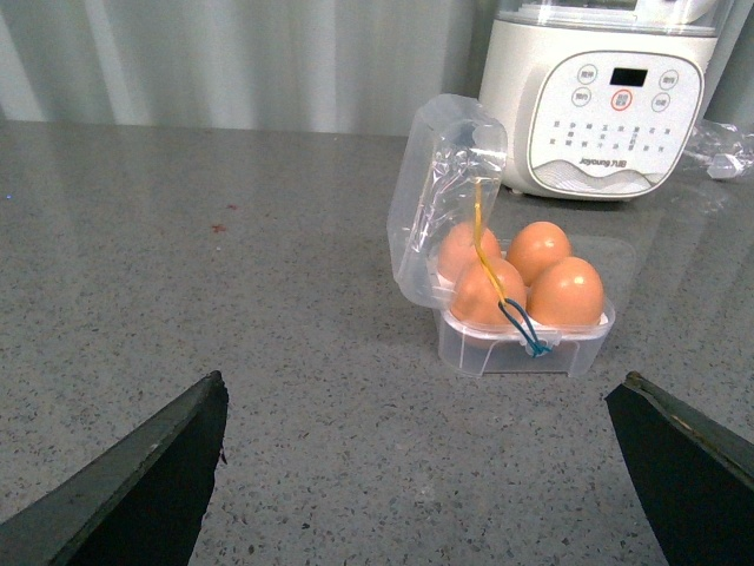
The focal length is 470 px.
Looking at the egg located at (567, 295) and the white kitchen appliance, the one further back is the white kitchen appliance.
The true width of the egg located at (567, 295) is 4 centimeters.
